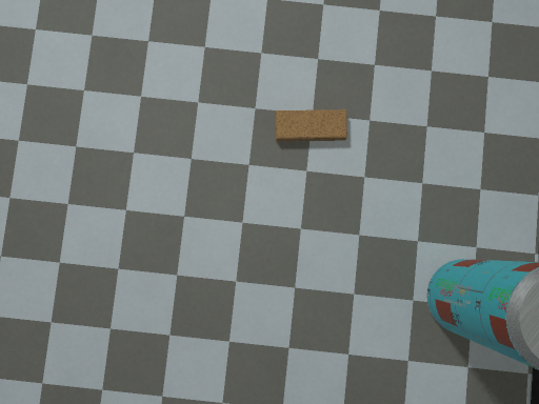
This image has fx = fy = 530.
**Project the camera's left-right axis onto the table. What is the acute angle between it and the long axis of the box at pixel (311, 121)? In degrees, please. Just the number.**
1

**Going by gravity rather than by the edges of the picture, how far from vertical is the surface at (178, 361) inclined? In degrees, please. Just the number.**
90

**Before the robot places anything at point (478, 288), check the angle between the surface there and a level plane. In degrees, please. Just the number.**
90

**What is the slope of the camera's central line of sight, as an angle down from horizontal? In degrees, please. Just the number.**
85

